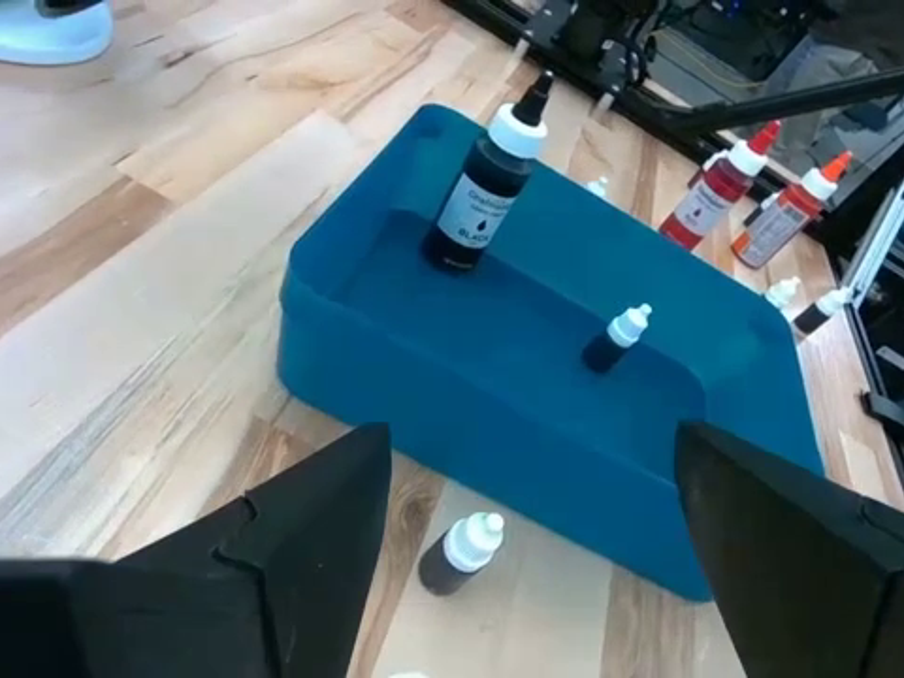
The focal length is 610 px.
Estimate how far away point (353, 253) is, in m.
0.328
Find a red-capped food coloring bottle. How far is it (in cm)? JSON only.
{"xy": [793, 206], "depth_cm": 53.2}
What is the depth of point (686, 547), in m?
0.262
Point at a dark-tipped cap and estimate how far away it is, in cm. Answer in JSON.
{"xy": [530, 106], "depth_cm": 30.8}
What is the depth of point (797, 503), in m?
0.072
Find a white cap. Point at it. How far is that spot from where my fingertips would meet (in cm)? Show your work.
Where the fingertips would meet: at (539, 451), depth: about 11.0 cm
White cap: at (475, 533), depth: about 22.0 cm
Ahead = object depth - fingertip depth = 22.0 - 11.0 = 11.0 cm
Right of the fingertips: about -1.3 cm
Down from the fingertips: about 4.9 cm
Straight-line distance = sqrt(ahead^2 + right^2 + down^2) = sqrt(11.0^2 + (-1.3)^2 + 4.9^2) = 12.1 cm
